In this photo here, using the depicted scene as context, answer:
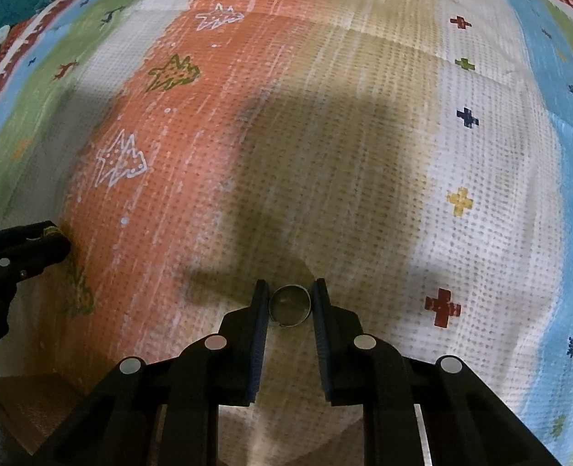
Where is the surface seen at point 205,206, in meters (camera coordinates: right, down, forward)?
(-0.040, -0.013, 0.134)

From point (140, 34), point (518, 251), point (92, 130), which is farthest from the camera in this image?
point (140, 34)

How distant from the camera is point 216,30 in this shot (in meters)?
0.164

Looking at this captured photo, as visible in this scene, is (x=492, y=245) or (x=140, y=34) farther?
(x=140, y=34)

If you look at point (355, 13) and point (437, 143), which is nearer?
point (437, 143)

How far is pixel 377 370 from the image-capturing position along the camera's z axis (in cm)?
6.8

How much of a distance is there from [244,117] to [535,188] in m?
0.185

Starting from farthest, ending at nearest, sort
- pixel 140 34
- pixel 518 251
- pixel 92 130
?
1. pixel 140 34
2. pixel 92 130
3. pixel 518 251

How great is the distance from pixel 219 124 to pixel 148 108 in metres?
0.053

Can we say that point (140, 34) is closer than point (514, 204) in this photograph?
No

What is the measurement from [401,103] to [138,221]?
0.527 ft

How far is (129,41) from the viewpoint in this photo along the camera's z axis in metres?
0.169

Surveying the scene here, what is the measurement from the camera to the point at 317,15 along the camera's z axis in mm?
163

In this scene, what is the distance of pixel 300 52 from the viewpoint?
153 millimetres

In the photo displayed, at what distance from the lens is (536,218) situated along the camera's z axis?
120 mm

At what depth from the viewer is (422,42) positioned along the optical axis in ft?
0.502

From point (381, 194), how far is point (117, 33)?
263mm

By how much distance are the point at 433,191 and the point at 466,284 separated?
0.051m

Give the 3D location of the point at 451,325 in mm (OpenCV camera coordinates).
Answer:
(79, 45, 113)

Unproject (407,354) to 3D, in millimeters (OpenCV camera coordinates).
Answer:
(55, 56, 112)

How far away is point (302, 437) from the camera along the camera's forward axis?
0.107 meters

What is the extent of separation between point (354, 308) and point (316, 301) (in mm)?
22

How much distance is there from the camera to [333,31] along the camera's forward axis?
0.158 m
